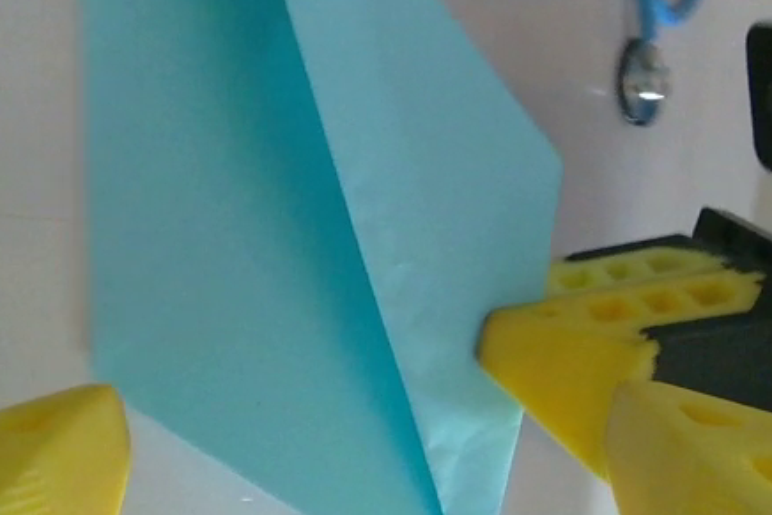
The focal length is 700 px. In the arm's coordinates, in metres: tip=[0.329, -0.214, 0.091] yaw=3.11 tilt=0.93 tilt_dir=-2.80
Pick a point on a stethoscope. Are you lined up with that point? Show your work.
Stethoscope: at (647, 80)
Spot straight below the gripper: (78, 303)
Error right in the picture ≈ 0.296 m
Error up in the picture ≈ 0.032 m
Picture right, in the arm's axes = (cos(yaw), sin(yaw)) = (cos(3.11), sin(3.11)) = (-1.000, 0.032)
Picture up, in the arm's axes = (-sin(yaw), cos(yaw)) = (-0.032, -1.000)
Move = error right * picture right + error up * picture up = 0.296 * (-1.000, 0.032) + 0.032 * (-0.032, -1.000) = (-0.297, -0.023) m
Target = tip + move = (0.329, -0.214) + (-0.297, -0.023) = (0.032, -0.237) m
Distance to move = sqrt((-0.297)^2 + (-0.023)^2) = 0.298 m
Lined up (within 0.02 m)? 0.298 >= 0.02, so no
